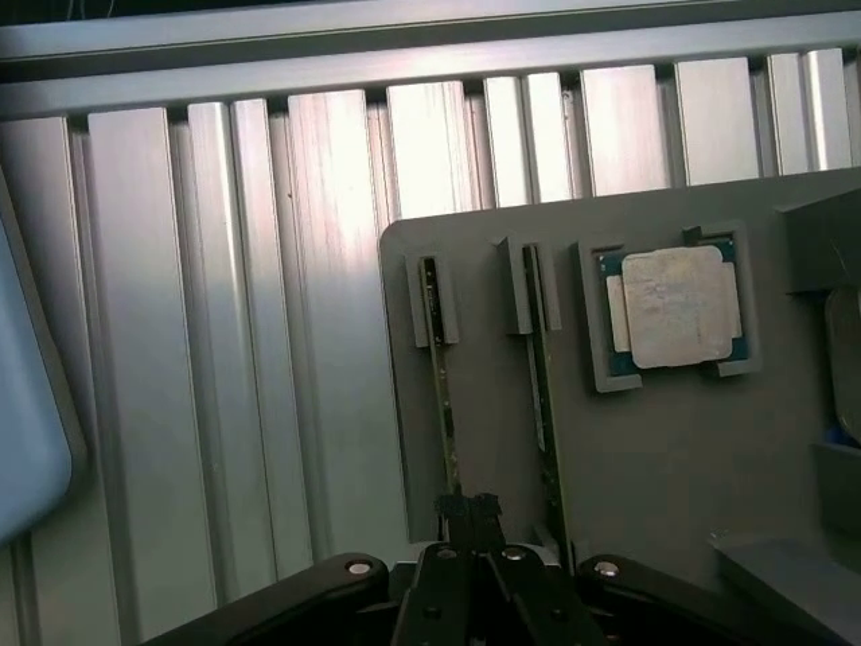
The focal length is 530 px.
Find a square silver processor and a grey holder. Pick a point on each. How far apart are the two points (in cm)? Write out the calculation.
Square silver processor: at (677, 307), depth ≈ 19.6 cm
Grey holder: at (646, 458), depth ≈ 20.8 cm
Difference across the image ≈ 5.9 cm
Depth difference = 20.8 - 19.6 = 1.2 cm
Distance = √(difference across the image² + depth difference²) = √(5.9² + 1.2²) = 6.0 cm
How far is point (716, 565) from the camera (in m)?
0.209
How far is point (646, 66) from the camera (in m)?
0.219
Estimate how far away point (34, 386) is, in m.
0.178
